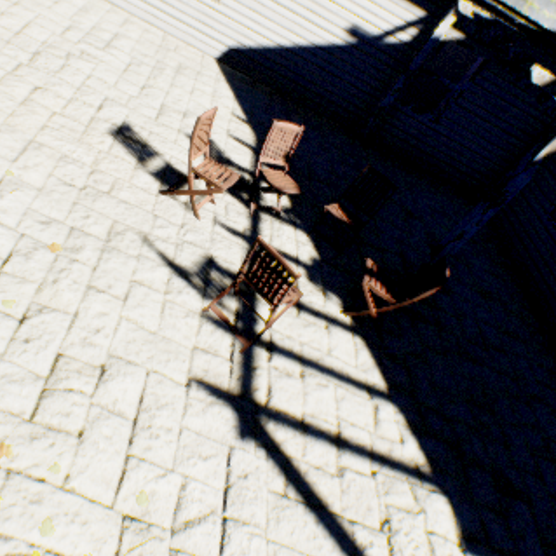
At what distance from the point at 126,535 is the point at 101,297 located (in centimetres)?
202

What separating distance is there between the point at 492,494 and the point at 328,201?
14.7 feet

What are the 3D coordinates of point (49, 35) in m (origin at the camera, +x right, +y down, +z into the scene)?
(-3.49, -3.70, 7.77)

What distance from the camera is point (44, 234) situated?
5152 mm

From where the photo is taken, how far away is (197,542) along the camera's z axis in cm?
412

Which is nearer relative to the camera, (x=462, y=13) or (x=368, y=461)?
(x=368, y=461)

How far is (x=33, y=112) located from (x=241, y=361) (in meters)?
3.91

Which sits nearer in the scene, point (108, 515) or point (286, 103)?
point (108, 515)

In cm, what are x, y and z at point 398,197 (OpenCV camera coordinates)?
(215, -153, 1046)

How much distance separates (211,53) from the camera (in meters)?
10.5

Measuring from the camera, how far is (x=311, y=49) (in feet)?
34.5

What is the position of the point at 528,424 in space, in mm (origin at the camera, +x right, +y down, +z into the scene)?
(2998, 1710, 7527)

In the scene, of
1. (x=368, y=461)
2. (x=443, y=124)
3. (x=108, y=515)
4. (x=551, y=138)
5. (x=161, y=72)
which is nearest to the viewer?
(x=108, y=515)

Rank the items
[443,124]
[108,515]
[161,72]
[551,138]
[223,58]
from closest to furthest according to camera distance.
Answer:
[108,515] < [551,138] < [161,72] < [223,58] < [443,124]

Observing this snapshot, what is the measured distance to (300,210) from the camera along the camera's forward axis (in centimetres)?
819

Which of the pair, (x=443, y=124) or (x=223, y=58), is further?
(x=443, y=124)

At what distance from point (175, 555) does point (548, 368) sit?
264 inches

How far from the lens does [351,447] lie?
5574 millimetres

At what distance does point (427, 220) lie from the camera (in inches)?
411

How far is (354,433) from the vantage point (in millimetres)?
5724

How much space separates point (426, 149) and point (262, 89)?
3.75 m

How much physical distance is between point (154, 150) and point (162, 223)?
147 centimetres

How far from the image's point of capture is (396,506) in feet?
17.7
